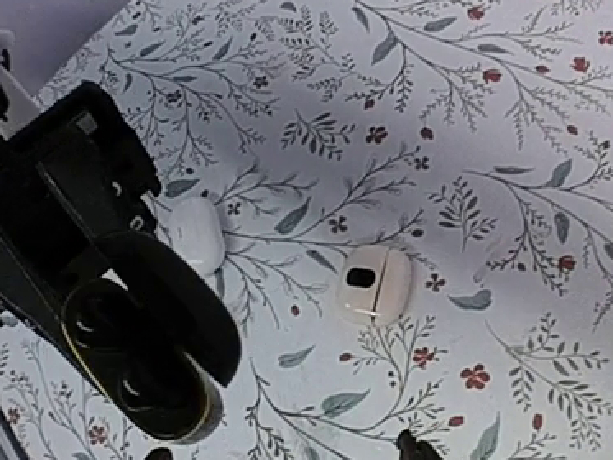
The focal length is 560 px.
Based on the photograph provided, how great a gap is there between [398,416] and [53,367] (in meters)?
0.278

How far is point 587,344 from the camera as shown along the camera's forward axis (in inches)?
12.23

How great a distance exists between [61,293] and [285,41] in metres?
0.397

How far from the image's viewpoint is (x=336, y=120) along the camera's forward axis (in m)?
0.443

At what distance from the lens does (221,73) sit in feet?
1.675

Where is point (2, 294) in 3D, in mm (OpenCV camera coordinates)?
(-96, 22, 160)

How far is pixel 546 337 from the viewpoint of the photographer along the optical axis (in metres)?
0.322

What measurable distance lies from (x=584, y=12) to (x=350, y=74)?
0.700 ft

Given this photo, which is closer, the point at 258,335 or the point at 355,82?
the point at 258,335

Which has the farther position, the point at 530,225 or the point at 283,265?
the point at 283,265

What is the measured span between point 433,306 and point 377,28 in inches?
10.20

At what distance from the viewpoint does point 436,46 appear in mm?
447

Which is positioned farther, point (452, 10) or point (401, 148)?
point (452, 10)

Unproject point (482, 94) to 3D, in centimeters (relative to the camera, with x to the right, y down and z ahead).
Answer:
(13.7, -10.3, 41.2)

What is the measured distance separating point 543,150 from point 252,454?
289 millimetres

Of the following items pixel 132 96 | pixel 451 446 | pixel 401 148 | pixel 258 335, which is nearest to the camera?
pixel 451 446

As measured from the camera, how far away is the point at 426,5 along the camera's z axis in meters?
0.469

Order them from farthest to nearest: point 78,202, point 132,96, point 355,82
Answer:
point 132,96, point 355,82, point 78,202

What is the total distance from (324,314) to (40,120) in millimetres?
237

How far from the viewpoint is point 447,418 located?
0.320 metres

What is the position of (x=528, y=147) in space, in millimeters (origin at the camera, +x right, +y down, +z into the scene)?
(161, -58, 381)

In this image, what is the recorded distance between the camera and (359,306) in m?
0.346

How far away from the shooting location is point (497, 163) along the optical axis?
38.2 cm
